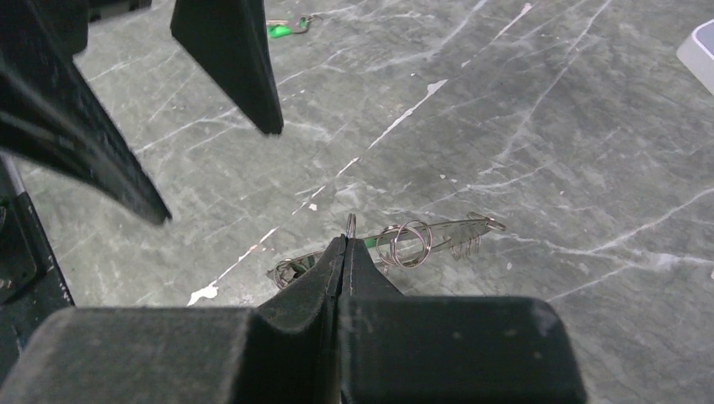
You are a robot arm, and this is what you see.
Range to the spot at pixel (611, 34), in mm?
327 mm

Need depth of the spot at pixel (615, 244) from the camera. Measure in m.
0.280 m

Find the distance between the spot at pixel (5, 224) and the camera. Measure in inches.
16.2 in

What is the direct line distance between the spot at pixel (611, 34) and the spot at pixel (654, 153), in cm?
11.8 cm

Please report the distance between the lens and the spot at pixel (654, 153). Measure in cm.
29.2 cm

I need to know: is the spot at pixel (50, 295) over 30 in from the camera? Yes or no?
No

